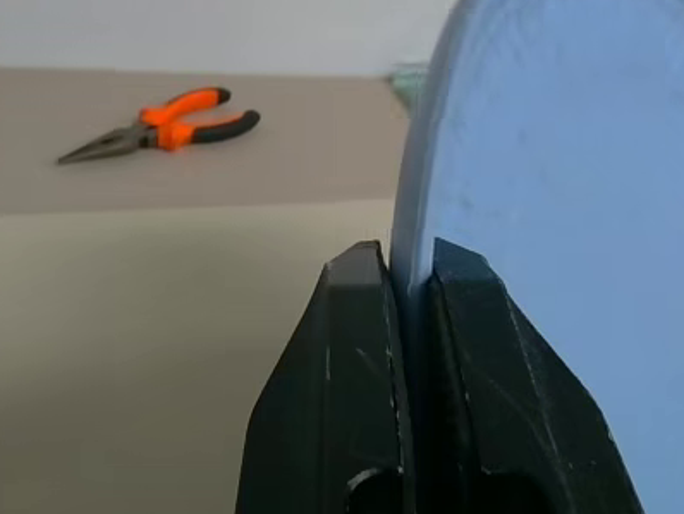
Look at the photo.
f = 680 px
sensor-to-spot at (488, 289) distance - 79 mm
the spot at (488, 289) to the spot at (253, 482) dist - 34 mm
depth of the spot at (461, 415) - 67 mm
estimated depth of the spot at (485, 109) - 119 mm
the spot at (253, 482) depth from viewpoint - 62 mm
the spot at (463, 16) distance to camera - 109 mm
